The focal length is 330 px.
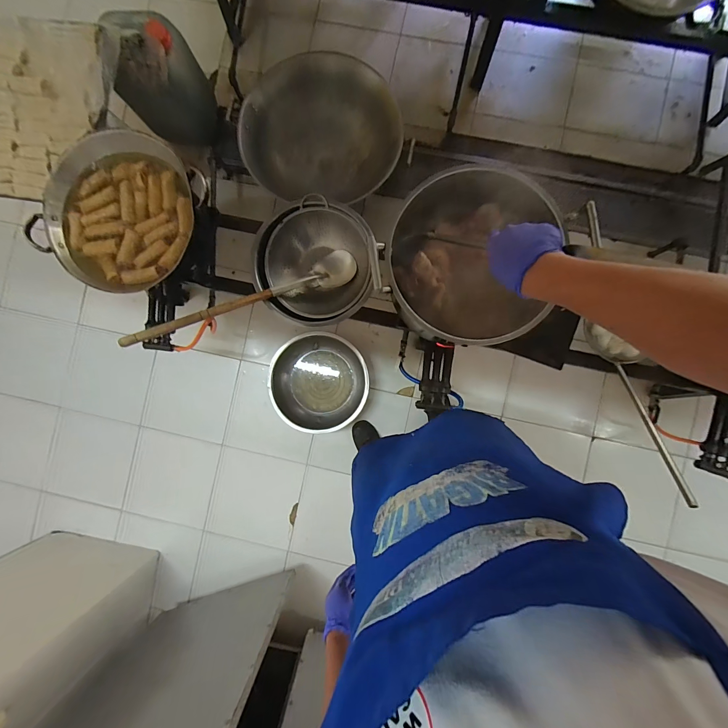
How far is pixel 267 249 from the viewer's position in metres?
1.071

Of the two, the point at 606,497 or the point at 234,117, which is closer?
the point at 606,497

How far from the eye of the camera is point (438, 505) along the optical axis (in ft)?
1.217

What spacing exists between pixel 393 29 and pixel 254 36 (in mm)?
583

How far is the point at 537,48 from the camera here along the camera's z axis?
1308mm

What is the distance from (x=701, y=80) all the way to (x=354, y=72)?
131.7 cm

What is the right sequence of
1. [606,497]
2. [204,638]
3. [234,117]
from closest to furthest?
1. [606,497]
2. [204,638]
3. [234,117]

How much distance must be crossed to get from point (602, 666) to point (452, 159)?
5.267ft

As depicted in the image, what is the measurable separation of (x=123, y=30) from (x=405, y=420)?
1.643m

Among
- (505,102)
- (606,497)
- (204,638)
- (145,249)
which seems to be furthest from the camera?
(505,102)

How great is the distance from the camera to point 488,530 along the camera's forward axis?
0.294 meters

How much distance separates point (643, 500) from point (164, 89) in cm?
238.2

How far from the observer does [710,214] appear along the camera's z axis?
1.254 m

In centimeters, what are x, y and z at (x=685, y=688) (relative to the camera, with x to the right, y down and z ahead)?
(14.0, 14.1, 14.2)

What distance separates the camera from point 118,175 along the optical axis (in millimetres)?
981

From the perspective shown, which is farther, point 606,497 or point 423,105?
point 423,105

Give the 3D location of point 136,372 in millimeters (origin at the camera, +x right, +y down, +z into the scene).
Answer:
(-985, 37, 1434)

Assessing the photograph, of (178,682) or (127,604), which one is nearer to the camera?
(178,682)

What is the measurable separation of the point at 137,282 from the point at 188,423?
0.678 metres

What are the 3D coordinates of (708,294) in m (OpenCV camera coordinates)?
(0.271, -0.054, 0.259)

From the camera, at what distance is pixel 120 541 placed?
1395mm

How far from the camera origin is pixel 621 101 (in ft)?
4.616

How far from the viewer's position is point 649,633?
164 mm
